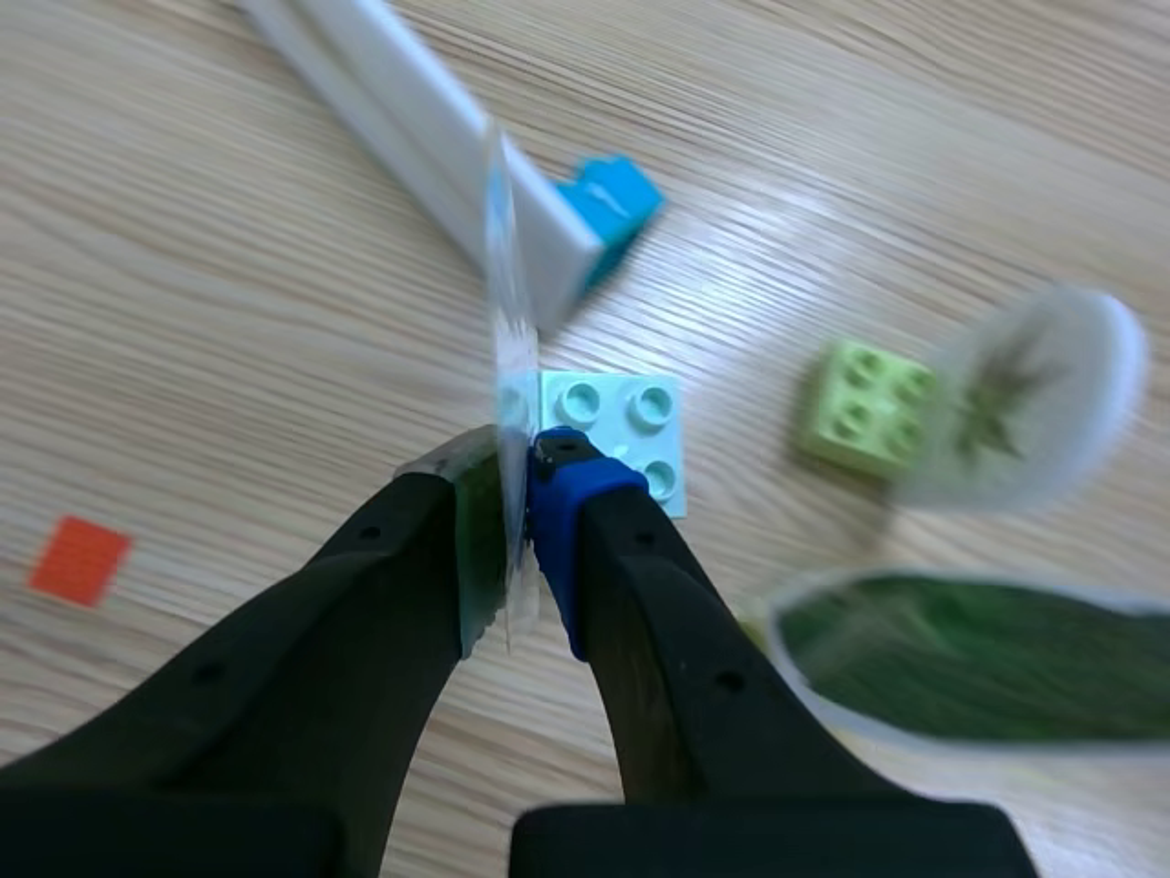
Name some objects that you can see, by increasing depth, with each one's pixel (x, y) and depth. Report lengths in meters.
red square: [81, 558], 0.189 m
blue toy block: [633, 419], 0.192 m
blue toy block: [613, 196], 0.198 m
mint green toy block: [863, 412], 0.209 m

